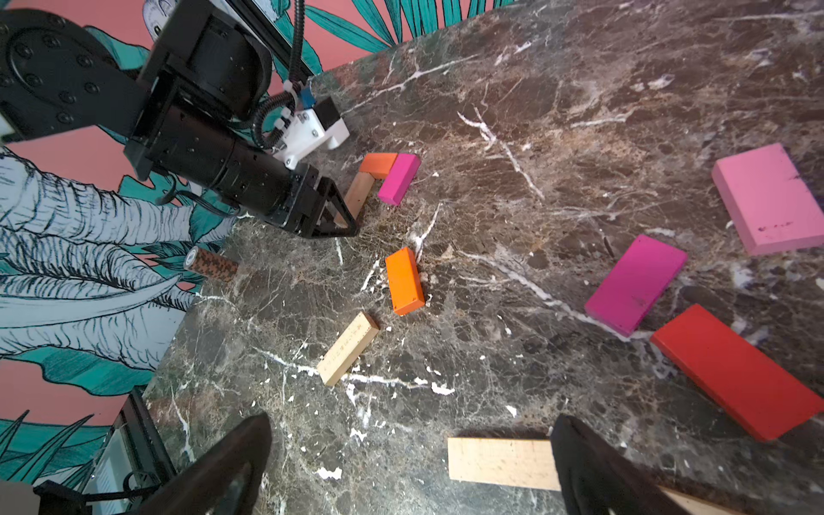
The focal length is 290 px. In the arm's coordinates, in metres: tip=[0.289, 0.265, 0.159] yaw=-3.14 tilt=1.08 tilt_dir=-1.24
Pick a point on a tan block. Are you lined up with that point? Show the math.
Tan block: at (499, 464)
Where the gripper would land, going straight down: (512, 437)
Gap right in the picture ≈ -0.011 m
Gap up in the picture ≈ -0.014 m
Picture right, in the arm's axes = (cos(yaw), sin(yaw)) = (cos(-3.14), sin(-3.14)) = (-1.000, -0.002)
Picture up, in the arm's axes = (-sin(yaw), cos(yaw)) = (0.002, -1.000)
Move = gap right × picture right + gap up × picture up = -0.011 × (-1.000, -0.002) + (-0.014) × (0.002, -1.000) = (0.011, 0.014) m
Target = tip + move = (0.289, 0.265) + (0.011, 0.014) = (0.300, 0.279) m
Length of the move = √(0.011² + 0.014²) = 0.018 m
Lined up (within 0.02 m)? 0.018 < 0.02, so yes
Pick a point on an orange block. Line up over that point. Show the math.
Orange block: at (404, 281)
Where the gripper would land, going straight down: (512, 437)
Gap right in the picture ≈ -0.084 m
Gap up in the picture ≈ 0.127 m
Picture right, in the arm's axes = (cos(yaw), sin(yaw)) = (cos(-3.14), sin(-3.14)) = (-1.000, -0.002)
Picture up, in the arm's axes = (-sin(yaw), cos(yaw)) = (0.002, -1.000)
Move = gap right × picture right + gap up × picture up = -0.084 × (-1.000, -0.002) + 0.127 × (0.002, -1.000) = (0.084, -0.127) m
Target = tip + move = (0.289, 0.265) + (0.084, -0.127) = (0.373, 0.138) m
Length of the move = √(0.084² + (-0.127)²) = 0.152 m
Lined up already (within 0.02 m)? 0.152 ≥ 0.02, so no
